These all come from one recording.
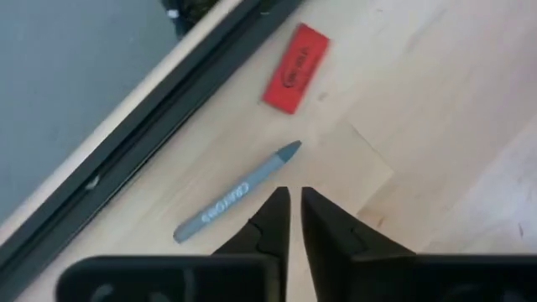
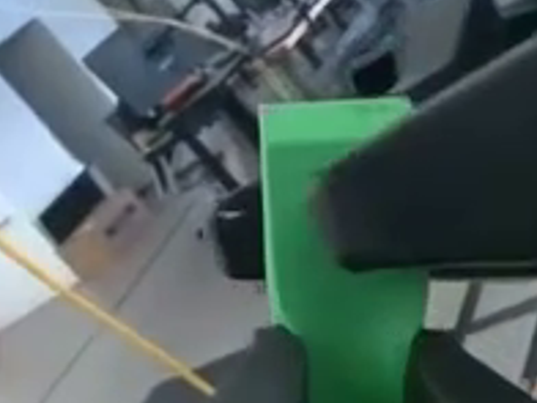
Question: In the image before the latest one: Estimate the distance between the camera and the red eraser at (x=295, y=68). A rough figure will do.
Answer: 6 inches.

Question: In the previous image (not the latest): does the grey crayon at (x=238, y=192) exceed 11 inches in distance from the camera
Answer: Nope.

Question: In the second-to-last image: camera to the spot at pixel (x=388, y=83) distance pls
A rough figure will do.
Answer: 6 inches.

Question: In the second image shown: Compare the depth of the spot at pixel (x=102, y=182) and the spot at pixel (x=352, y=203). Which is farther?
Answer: The spot at pixel (x=102, y=182).

